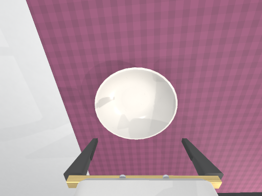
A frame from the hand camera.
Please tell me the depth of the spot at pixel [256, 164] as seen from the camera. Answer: In camera coordinates, the spot at pixel [256, 164] has a depth of 32.8 centimeters.
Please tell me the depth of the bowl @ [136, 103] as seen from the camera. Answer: In camera coordinates, the bowl @ [136, 103] has a depth of 24.7 centimeters.
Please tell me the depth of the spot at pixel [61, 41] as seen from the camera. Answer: In camera coordinates, the spot at pixel [61, 41] has a depth of 20.2 centimeters.
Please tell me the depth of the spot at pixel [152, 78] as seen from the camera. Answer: In camera coordinates, the spot at pixel [152, 78] has a depth of 20.7 centimeters.
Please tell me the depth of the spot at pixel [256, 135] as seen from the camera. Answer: In camera coordinates, the spot at pixel [256, 135] has a depth of 28.3 centimeters.
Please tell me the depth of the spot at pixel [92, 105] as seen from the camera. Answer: In camera coordinates, the spot at pixel [92, 105] has a depth of 25.5 centimeters.
